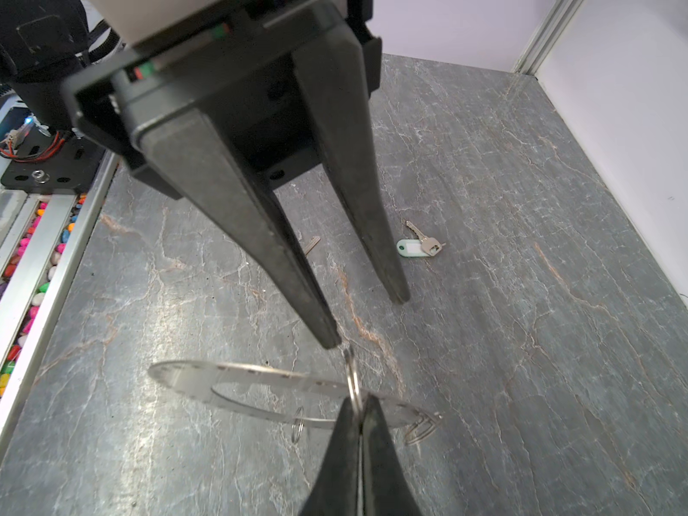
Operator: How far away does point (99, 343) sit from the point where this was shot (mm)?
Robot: 252 millimetres or so.
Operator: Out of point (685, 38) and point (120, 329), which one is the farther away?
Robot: Point (685, 38), it's more distant.
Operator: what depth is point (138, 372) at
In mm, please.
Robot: 247 millimetres.
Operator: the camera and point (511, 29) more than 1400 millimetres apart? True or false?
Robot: false
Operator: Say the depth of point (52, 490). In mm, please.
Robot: Depth: 209 millimetres.
